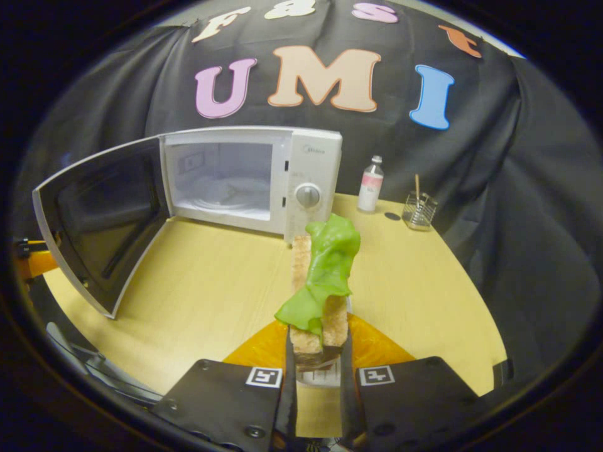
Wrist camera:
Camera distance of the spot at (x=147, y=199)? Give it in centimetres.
37.0 centimetres
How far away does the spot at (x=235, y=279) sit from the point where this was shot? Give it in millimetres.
338 millimetres
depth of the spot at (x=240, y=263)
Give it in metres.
0.374 metres
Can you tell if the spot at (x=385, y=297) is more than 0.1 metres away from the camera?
yes
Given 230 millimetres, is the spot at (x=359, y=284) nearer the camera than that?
no
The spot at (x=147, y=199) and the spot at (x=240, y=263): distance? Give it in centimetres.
29.1 centimetres
